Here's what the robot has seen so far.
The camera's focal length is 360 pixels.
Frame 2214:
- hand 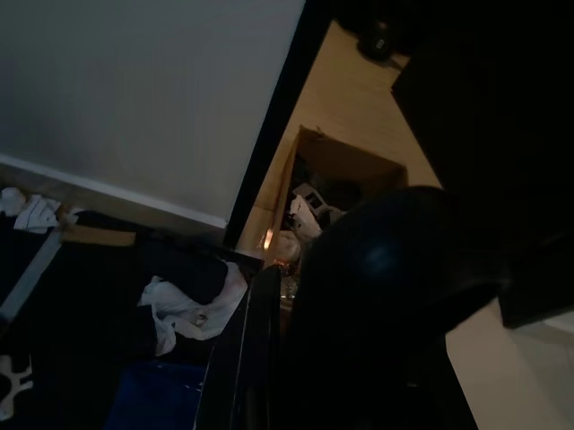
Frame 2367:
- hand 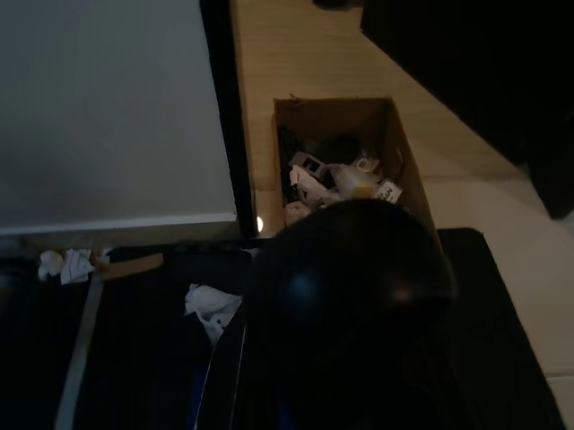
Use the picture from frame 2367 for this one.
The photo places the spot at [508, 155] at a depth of 97.5 cm.
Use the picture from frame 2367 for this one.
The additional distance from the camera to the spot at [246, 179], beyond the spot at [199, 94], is 15.9 cm.
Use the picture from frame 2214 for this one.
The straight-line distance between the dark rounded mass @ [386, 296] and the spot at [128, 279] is 69.1 cm.
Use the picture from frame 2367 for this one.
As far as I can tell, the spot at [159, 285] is 73.5 cm from the camera.
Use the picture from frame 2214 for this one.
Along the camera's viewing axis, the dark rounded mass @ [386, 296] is 7.4 cm out.
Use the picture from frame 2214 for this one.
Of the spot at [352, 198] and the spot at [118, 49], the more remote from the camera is the spot at [352, 198].
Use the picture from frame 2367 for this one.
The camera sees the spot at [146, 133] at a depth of 53.2 cm.
